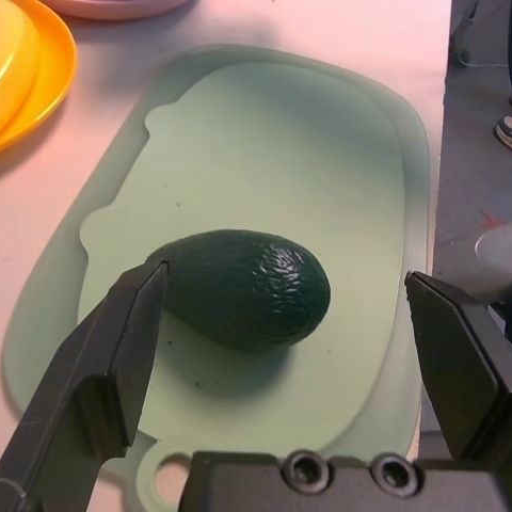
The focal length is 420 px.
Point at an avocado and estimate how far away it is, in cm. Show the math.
Position in the image: (243, 286)
Edge pixels: (238, 229), (238, 351)
Size in the image = 351 - 229 = 122 px
Real size ≈ 5.5 cm
Depth = focal length · real size / size in the image = 420 · 5.5 / 122 = 18.9 cm
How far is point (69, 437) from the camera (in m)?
0.073
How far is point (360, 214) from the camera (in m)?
0.284
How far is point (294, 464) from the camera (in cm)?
6.1
